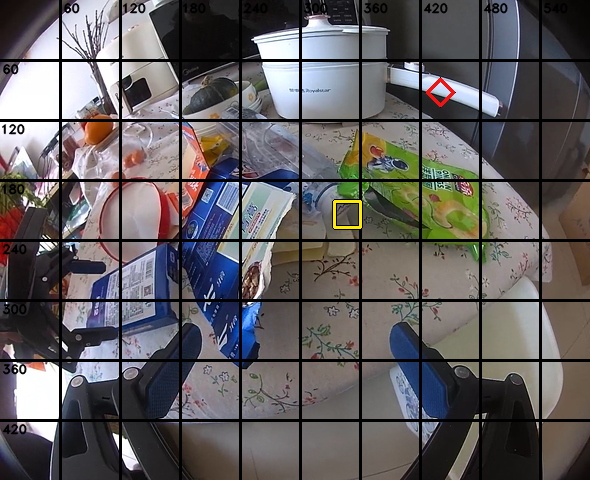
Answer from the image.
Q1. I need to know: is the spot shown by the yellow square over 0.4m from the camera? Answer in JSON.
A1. {"answer": false}

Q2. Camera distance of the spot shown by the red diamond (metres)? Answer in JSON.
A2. {"answer_m": 0.237}

